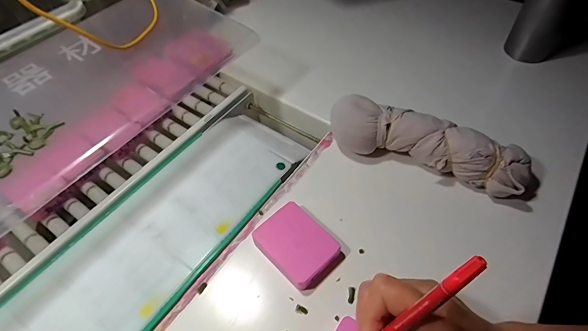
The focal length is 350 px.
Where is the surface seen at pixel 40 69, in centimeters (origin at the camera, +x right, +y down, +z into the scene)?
(-24.7, -9.4, 34.1)

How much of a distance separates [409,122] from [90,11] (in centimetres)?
38.3

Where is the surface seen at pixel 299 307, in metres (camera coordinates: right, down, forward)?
(0.004, 0.123, 0.303)

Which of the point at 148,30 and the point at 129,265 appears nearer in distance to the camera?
the point at 129,265

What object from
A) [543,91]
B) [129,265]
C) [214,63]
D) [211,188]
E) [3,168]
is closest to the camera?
[3,168]

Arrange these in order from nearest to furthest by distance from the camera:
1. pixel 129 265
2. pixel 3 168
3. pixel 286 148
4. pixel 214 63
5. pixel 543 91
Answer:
pixel 3 168 < pixel 129 265 < pixel 286 148 < pixel 214 63 < pixel 543 91

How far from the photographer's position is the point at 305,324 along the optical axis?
297 mm

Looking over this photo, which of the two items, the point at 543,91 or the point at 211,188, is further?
the point at 543,91

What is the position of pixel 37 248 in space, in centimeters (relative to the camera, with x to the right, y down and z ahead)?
(-25.3, 8.2, 34.6)

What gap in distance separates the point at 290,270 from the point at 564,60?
1.634ft

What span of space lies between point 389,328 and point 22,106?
1.178 feet

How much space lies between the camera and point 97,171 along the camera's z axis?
39.1 centimetres

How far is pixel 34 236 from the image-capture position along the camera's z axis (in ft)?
1.154

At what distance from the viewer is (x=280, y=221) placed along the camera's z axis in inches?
13.17

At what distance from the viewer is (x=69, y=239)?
0.345 m

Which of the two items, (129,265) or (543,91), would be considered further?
(543,91)

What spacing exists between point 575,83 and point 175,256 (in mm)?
584

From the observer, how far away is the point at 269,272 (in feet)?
1.049

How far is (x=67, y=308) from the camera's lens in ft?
0.977

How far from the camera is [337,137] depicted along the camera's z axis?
1.293ft

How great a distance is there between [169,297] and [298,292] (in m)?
0.114

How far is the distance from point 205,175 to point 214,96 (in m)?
0.140

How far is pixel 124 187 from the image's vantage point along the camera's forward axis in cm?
38.2
